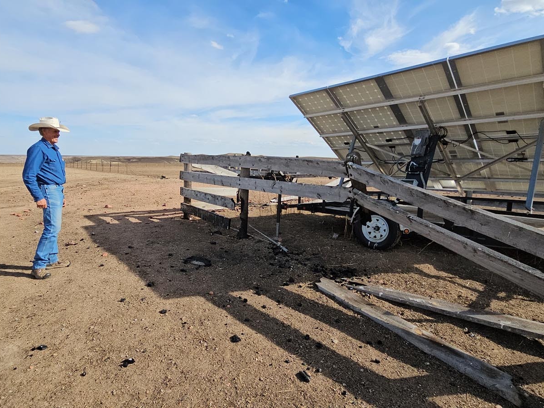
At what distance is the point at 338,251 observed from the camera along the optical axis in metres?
6.24

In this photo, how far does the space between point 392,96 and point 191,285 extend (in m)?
5.73

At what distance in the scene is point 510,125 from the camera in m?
6.50

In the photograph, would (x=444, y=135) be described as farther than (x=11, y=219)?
No

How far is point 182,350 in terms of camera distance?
3002 mm

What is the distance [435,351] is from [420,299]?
3.82ft

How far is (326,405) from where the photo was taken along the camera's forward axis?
8.06 feet

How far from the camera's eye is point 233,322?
3565 millimetres

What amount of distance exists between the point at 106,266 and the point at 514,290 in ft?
20.8

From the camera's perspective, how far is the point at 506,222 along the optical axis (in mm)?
2682

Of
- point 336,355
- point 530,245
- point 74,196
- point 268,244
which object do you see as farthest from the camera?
point 74,196

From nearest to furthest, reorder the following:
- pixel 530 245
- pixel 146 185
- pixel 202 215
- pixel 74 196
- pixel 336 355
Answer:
pixel 530 245, pixel 336 355, pixel 202 215, pixel 74 196, pixel 146 185

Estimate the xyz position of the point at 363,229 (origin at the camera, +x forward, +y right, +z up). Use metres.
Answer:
(6.38, 1.80, -0.50)

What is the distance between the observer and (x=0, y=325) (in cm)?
324

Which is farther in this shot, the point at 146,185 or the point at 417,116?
the point at 146,185

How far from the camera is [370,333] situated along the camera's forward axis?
11.5 feet

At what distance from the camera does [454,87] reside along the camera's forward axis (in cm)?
621

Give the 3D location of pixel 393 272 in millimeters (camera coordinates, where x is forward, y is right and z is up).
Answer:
(5278, 1983, -1128)

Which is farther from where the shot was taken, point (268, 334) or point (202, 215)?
point (202, 215)

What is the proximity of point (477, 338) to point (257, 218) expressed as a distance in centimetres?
657

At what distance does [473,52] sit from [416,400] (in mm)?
5648

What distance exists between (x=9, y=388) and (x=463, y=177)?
933 centimetres

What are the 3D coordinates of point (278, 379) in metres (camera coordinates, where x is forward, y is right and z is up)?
(2.71, 0.05, -1.51)
